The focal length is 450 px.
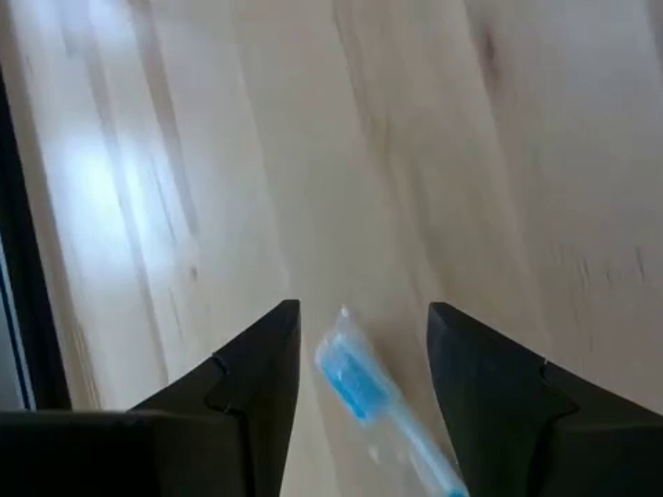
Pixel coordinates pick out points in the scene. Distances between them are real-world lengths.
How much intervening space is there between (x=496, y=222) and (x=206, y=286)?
13.3 cm

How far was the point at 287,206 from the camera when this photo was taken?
0.184m

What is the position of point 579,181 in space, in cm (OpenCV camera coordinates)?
(7.3, -2.0, 13.3)

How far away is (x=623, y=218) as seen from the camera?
12.8 centimetres

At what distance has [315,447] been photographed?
0.186 metres

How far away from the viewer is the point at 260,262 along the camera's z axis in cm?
19.3

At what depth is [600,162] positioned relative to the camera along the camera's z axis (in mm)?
130

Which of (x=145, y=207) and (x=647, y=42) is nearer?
(x=647, y=42)

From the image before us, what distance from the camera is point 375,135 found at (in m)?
0.163

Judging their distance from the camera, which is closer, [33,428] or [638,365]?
[33,428]

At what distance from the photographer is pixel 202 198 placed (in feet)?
0.682

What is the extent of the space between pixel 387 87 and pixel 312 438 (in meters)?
0.142

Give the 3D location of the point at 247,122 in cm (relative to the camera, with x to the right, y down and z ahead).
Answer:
(-3.6, -5.4, 19.1)

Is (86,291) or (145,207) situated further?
(86,291)

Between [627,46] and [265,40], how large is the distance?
0.420 feet

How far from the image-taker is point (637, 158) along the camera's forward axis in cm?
12.5

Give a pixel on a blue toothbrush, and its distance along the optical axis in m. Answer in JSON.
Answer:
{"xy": [357, 387], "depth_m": 0.163}

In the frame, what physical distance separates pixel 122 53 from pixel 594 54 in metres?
0.214
